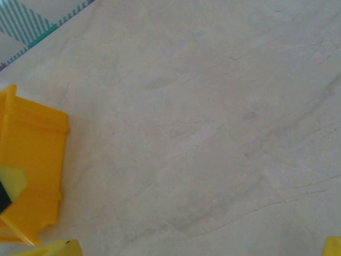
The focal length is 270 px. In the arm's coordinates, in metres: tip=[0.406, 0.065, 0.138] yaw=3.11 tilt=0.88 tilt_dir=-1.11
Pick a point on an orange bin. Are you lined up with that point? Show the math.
Orange bin: at (28, 162)
Where the gripper would land, going straight down: (286, 239)
Offset right in the image ~ -0.268 m
Offset up in the image ~ 0.081 m
Image right, in the arm's axes = (cos(yaw), sin(yaw)) = (cos(3.11), sin(3.11)) = (-1.000, 0.032)
Image up, in the arm's axes = (-sin(yaw), cos(yaw)) = (-0.032, -1.000)
Move = offset right * image right + offset up * image up = -0.268 * (-1.000, 0.032) + 0.081 * (-0.032, -1.000) = (0.265, -0.090) m
Target = tip + move = (0.406, 0.065) + (0.265, -0.090) = (0.671, -0.025) m
Length of the move = sqrt(0.265**2 + (-0.090)**2) = 0.280 m
Lined up (within 0.02 m)? 0.280 >= 0.02, so no
